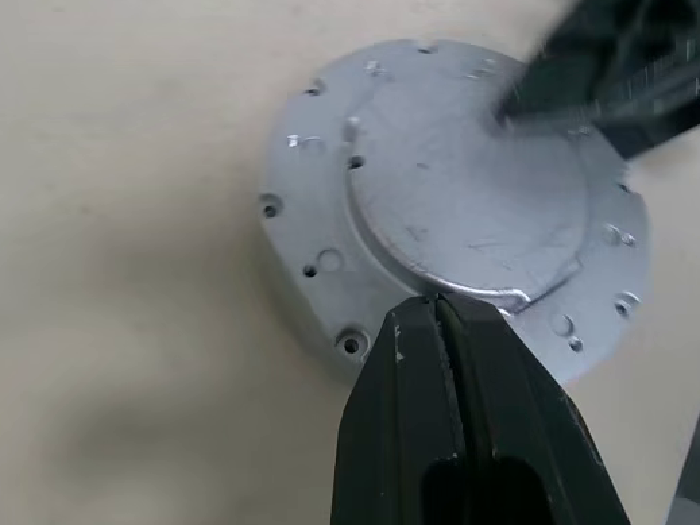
What's the length of the vector from the spot at pixel (573,189) to the spot at pixel (497,288)?
(A) 3 centimetres (B) 5 centimetres
Answer: (A) 3 centimetres
For the log: distance between the spot at pixel (72,424) and the lid at (470,190)?
(A) 61 centimetres (B) 18 centimetres (C) 10 centimetres (D) 33 centimetres
Answer: (C) 10 centimetres
The spot at pixel (72,424) is how far from the camera?
(A) 16 centimetres (B) 11 centimetres (C) 23 centimetres
Answer: (B) 11 centimetres
Depth order question: does the spot at pixel (522,355) come after the lid at (470,190) going away from the camera?
(A) No (B) Yes
Answer: (A) No
Along the viewing direction, how far away is the spot at pixel (497,288)?
(A) 19 centimetres (B) 11 centimetres
Answer: (B) 11 centimetres
distance from camera to the spot at pixel (359,277)?
(A) 6 centimetres (B) 11 centimetres
Answer: (B) 11 centimetres
